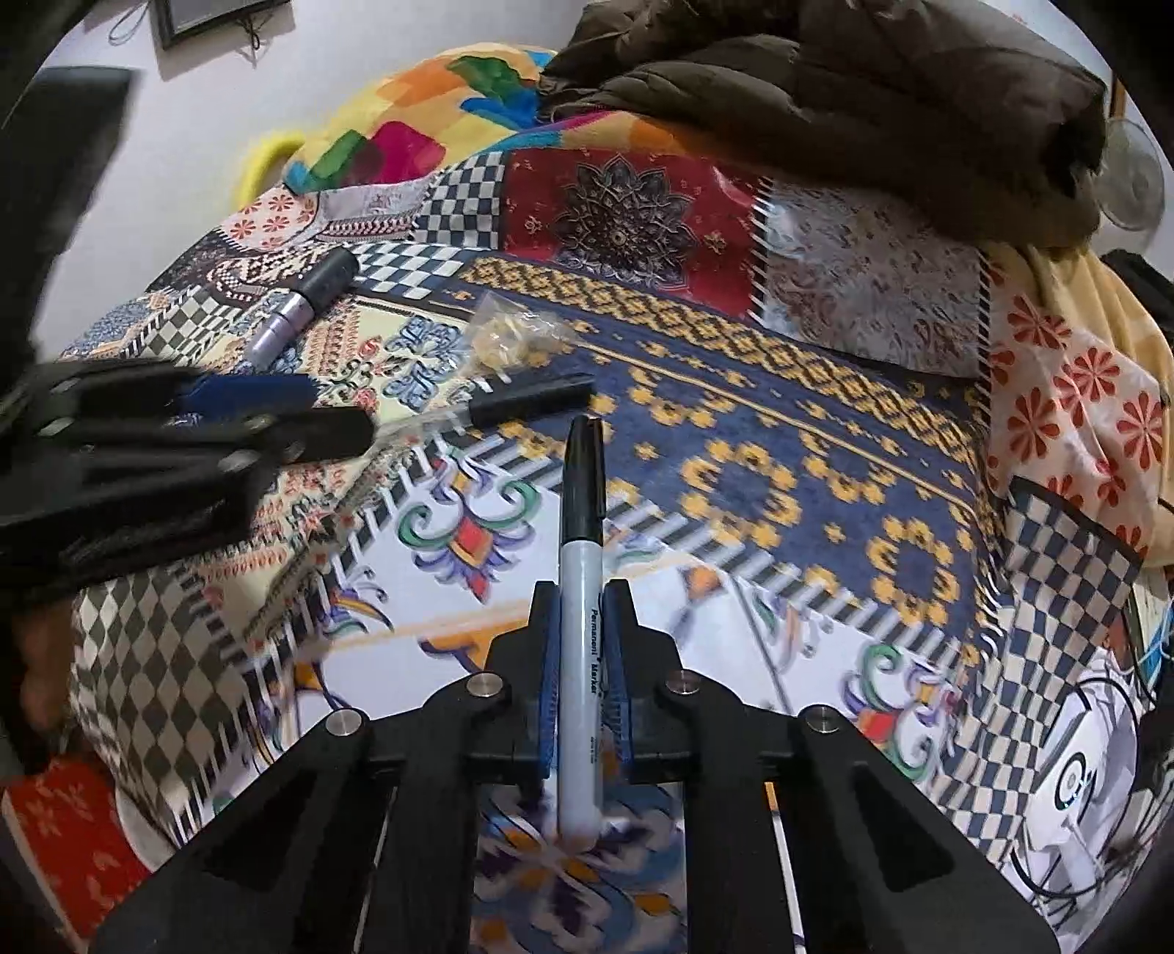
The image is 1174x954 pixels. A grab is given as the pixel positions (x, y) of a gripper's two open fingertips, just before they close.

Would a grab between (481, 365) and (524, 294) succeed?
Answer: Yes

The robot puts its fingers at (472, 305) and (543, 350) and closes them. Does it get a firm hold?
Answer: No

